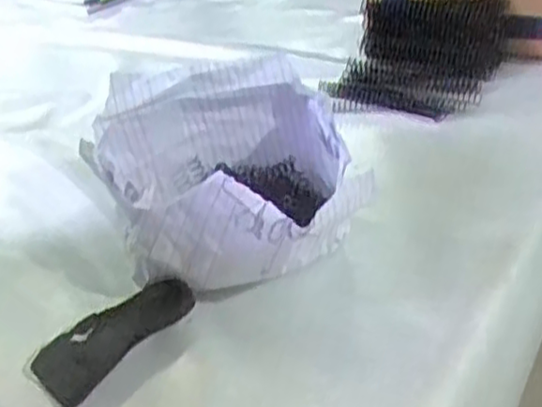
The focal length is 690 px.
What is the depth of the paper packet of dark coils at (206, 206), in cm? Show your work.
Endpoints: (93, 171), (372, 171)
Real span ≈ 21.6 cm
Span in the image = 372 - 93 = 279 px
Depth = focal length × real span / span in the image = 690 × 21.6 / 279 = 53.4 cm
